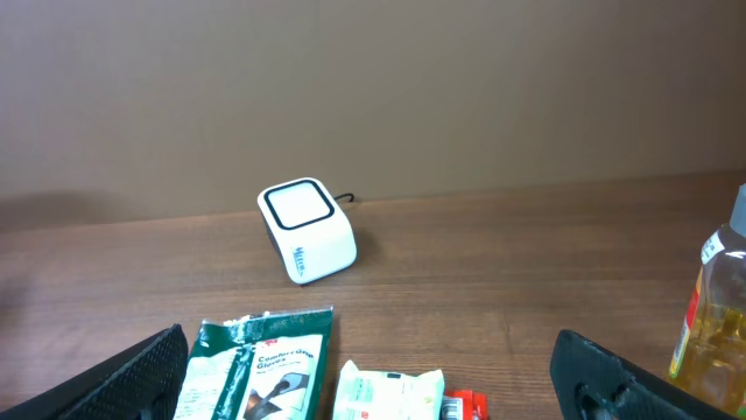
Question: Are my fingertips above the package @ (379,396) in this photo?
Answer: Yes.

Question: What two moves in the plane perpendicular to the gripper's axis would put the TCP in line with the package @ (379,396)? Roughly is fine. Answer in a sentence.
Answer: To center the package @ (379,396) on the tool axis, the gripper moves 1 centimeter to the right and 16 centimeters down.

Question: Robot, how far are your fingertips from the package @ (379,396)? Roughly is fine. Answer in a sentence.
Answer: The separation between the fingertips and the package @ (379,396) measures 20 centimeters.

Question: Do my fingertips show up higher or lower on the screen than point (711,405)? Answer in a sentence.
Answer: The fingertips are higher in the image.

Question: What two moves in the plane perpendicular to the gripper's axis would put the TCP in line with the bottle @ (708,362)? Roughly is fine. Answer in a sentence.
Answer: To center the bottle @ (708,362) on the tool axis, the gripper moves 20 centimeters to the right and 11 centimeters down.

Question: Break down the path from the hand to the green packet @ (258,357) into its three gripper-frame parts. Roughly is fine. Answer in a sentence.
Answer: In gripper coordinates, the offset from the fingertips to the green packet @ (258,357) is 10 centimeters to the left, 18 centimeters down and 17 centimeters forward.

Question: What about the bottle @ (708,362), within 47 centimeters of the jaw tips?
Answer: yes

